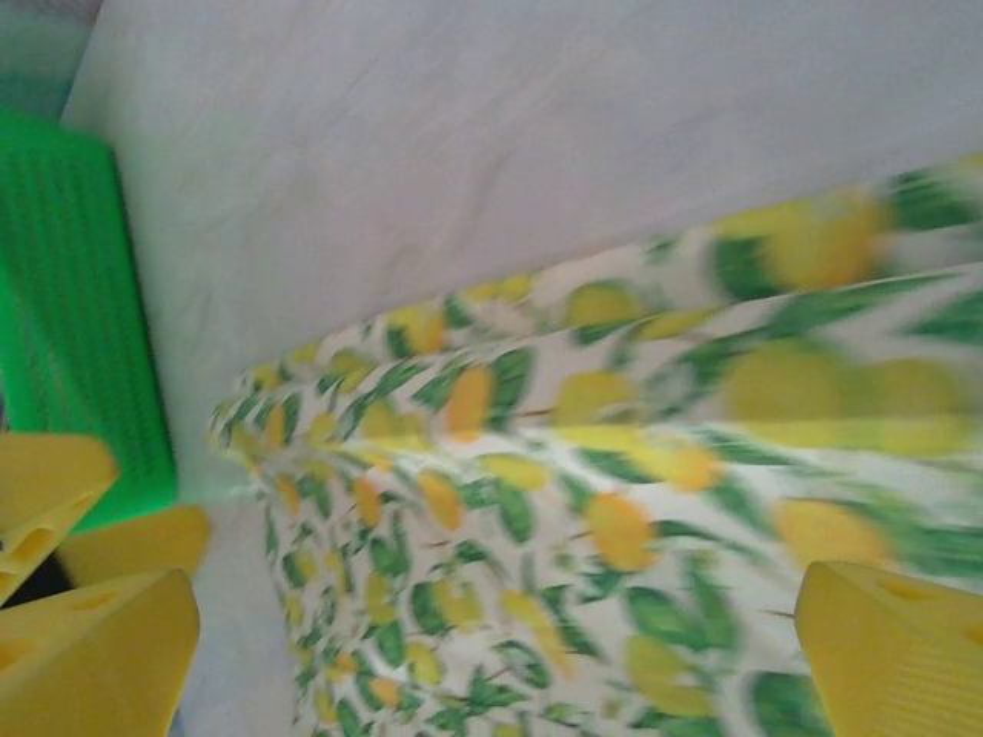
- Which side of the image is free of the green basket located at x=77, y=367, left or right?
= right
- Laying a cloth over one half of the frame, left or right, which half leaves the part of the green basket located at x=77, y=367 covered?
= left
